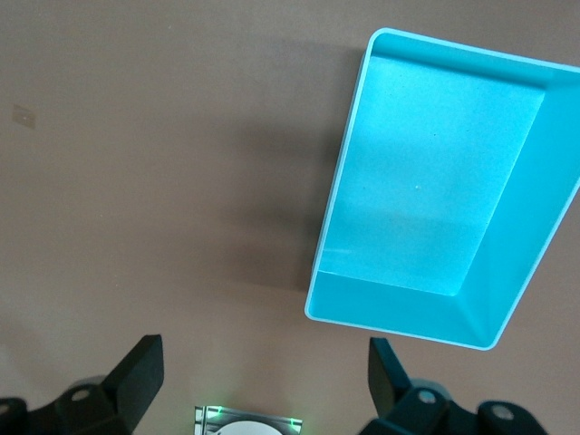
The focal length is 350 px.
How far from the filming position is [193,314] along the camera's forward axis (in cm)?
55.9

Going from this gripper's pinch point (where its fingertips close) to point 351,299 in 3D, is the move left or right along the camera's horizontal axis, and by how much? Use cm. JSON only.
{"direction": "right", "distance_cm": 9.0}

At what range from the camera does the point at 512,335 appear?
550 millimetres

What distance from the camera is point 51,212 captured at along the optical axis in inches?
19.75

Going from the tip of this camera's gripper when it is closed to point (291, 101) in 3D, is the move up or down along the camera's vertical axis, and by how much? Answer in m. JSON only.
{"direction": "up", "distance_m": 0.205}

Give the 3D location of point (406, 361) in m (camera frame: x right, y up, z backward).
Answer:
(0.189, -0.235, -0.577)

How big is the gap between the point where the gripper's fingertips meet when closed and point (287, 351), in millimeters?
445

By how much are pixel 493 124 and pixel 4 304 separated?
2.550 ft

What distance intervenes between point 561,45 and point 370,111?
0.731 feet

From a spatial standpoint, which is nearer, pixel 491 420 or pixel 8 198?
pixel 491 420

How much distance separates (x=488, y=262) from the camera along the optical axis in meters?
0.46

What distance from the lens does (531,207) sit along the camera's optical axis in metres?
0.40

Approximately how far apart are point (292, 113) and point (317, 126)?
35 millimetres

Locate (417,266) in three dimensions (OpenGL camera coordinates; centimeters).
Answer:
(18.2, -7.0, -50.8)

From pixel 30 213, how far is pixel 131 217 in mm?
151

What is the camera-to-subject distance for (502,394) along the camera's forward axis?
1.958ft

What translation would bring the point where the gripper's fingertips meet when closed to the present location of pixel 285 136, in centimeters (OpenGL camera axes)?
(0.2, 16.5, -28.4)

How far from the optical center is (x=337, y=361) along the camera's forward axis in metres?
0.58

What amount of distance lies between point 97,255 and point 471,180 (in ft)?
1.78

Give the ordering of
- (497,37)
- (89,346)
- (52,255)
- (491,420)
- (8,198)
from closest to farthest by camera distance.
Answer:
(491,420) → (497,37) → (8,198) → (52,255) → (89,346)

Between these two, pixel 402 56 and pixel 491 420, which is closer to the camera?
pixel 491 420

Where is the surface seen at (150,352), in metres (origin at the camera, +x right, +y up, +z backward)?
(-0.055, -0.053, -0.137)

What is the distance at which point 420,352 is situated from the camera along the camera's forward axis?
0.57 m

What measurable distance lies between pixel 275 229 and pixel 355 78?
8.78 inches

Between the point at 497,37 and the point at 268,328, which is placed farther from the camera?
the point at 268,328

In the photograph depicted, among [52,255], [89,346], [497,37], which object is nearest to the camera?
[497,37]

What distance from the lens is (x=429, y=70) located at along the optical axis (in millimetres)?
411
